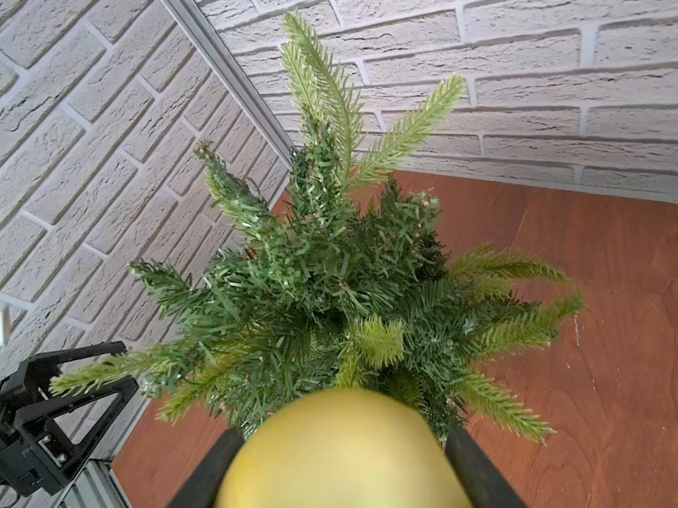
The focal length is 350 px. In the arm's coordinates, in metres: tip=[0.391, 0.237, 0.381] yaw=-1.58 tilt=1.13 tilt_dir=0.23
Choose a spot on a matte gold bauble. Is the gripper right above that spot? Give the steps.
Matte gold bauble: at (344, 484)
Where the gripper would land: (350, 450)
Error right in the image ≈ 0.013 m
Error up in the image ≈ -0.009 m
Image right, in the arm's axes = (cos(yaw), sin(yaw)) = (cos(-1.58), sin(-1.58)) = (-0.009, -1.000)
Image up, in the arm's axes = (-sin(yaw), cos(yaw)) = (1.000, -0.009)
Move = error right × image right + error up × image up = 0.013 × (-0.009, -1.000) + (-0.009) × (1.000, -0.009) = (-0.009, -0.013) m
Target = tip + move = (0.391, 0.237) + (-0.009, -0.013) = (0.382, 0.224) m
Distance to move = √((-0.009)² + (-0.013)²) = 0.016 m
Lined up (within 0.02 m)? 0.016 < 0.02, so yes
